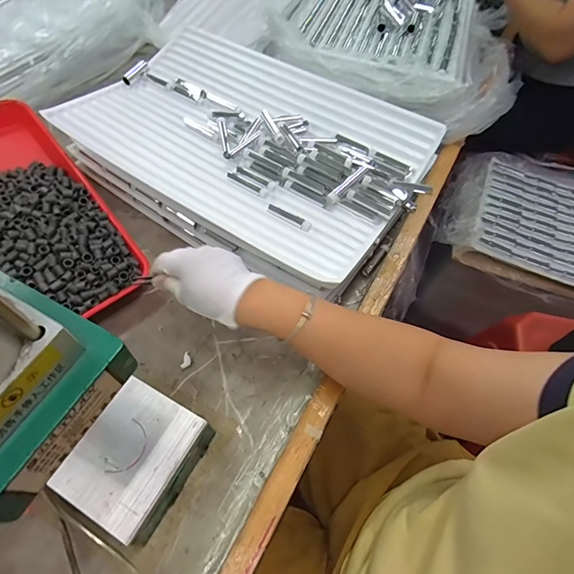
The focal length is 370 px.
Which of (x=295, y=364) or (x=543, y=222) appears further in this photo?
(x=543, y=222)

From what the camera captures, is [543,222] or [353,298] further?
[543,222]

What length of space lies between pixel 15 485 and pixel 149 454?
0.676ft

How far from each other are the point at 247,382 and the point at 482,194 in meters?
0.777

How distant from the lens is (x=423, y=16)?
2.374 feet

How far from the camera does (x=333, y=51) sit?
0.667m

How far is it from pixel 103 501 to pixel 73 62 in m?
0.780

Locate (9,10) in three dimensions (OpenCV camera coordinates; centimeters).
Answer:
(-50.6, -50.5, 67.7)

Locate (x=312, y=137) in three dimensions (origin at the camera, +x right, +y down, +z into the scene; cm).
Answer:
(3.8, -22.5, 56.0)

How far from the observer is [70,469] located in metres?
0.355

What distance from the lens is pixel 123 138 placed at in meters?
0.537

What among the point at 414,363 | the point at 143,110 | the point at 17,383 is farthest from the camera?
the point at 143,110

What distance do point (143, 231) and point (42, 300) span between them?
385 millimetres

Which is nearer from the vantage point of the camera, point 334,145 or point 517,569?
point 517,569

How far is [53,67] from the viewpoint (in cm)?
70.5

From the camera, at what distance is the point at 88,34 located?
0.742 m

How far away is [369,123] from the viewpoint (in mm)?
555

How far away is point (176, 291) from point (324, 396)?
0.679 feet

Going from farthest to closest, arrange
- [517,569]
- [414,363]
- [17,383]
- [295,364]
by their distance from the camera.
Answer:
[295,364], [414,363], [517,569], [17,383]

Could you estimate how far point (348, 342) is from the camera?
14.43 inches

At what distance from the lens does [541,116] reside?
1067 mm

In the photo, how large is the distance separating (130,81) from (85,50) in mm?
218

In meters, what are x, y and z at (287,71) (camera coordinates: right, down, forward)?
(0.001, -0.360, 0.620)
